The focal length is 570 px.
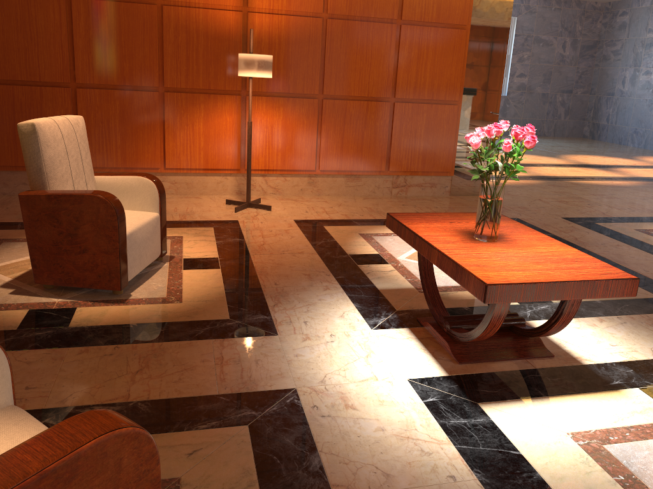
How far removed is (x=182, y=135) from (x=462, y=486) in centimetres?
460

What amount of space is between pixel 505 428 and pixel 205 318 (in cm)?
161

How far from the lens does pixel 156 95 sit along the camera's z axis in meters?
5.52

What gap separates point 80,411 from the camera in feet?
7.09

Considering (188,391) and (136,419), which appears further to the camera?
(188,391)

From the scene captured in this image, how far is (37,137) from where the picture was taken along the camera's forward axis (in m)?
3.14

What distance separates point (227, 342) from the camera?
2767 millimetres

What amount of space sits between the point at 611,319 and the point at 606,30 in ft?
44.6

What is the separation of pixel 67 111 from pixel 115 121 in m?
0.44

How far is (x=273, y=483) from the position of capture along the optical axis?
6.04 feet

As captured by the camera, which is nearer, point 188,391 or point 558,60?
point 188,391

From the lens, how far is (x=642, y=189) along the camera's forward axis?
25.5ft

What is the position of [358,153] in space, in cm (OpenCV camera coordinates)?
(34, -75, 616)

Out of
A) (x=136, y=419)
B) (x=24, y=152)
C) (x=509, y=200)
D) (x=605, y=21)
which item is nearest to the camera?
(x=136, y=419)

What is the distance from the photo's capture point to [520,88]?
47.9ft

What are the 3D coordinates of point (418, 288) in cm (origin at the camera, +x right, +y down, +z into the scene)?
(59, 43, 363)

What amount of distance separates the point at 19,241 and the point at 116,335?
185cm

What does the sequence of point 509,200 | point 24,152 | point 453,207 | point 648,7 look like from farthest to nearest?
point 648,7
point 509,200
point 453,207
point 24,152

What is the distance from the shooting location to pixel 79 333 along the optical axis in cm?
277

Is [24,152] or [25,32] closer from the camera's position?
[24,152]

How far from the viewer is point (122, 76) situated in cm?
541

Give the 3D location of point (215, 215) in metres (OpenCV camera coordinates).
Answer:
(-1.01, -0.06, 5.15)

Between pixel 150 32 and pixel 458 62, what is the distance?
3213mm
